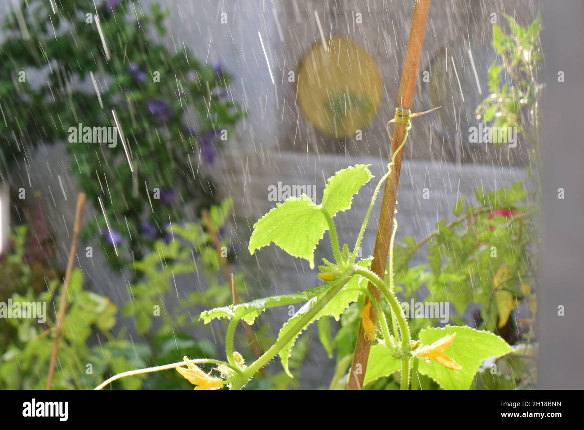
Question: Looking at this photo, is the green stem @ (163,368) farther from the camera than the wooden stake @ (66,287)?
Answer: No.

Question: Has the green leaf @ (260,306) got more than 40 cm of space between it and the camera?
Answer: Yes.

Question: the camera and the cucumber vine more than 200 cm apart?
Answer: No.

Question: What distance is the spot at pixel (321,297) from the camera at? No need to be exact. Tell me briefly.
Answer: 93 cm.

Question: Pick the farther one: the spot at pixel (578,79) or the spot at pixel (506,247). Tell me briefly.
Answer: The spot at pixel (506,247) is further.

